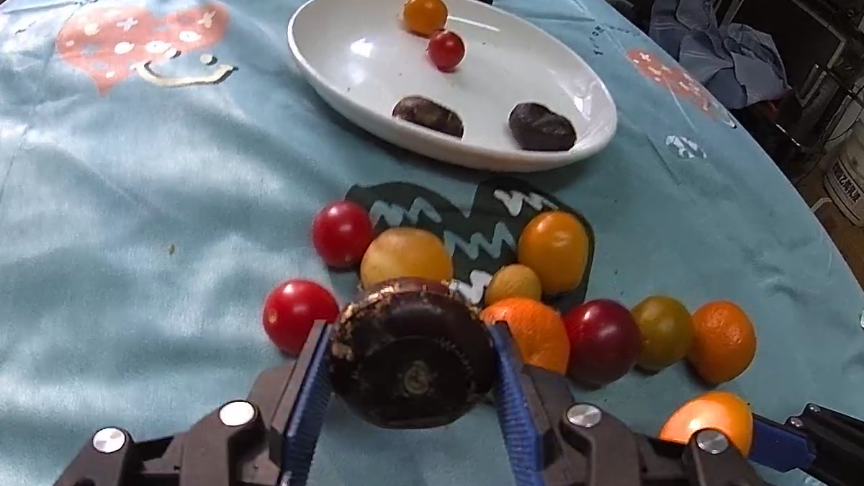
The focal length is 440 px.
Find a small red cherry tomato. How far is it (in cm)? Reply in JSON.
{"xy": [294, 305], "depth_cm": 15.9}
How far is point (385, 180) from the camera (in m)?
0.242
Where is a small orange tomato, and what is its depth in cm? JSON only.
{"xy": [723, 412], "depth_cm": 10.8}
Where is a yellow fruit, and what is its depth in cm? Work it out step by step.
Location: (399, 253)
Edge pixels: (362, 259), (447, 252)
Apparent size = √((447 - 362)² + (259 - 252)²) = 85 px
True size ≈ 3.6 cm
Depth = focal length × true size / apparent size = 440 × 3.6 / 85 = 18.6 cm
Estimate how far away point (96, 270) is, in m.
0.168
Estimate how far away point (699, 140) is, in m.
0.377
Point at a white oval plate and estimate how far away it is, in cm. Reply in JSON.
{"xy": [351, 45], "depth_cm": 33.7}
